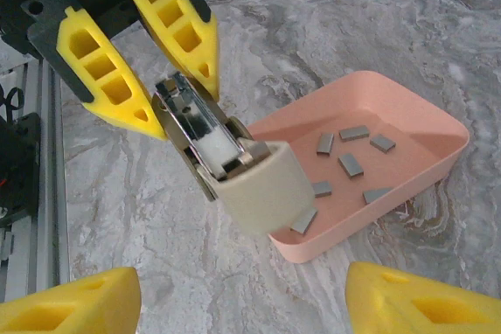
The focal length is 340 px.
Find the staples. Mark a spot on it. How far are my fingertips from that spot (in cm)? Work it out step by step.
Where the fingertips would meet: pixel (242, 281), depth ≈ 9.3 cm
Staples: pixel (351, 164), depth ≈ 31.2 cm
Forward = object depth − fingertip depth = 31.2 − 9.3 = 21.9 cm
Right of the fingertips ≈ 10.1 cm
Down from the fingertips ≈ -2.3 cm
Distance = √(forward² + right² + down²) = √(21.9² + 10.1² + (-2.3)²) = 24.2 cm
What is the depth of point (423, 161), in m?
0.30
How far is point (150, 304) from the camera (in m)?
0.27
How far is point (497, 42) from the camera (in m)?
0.39
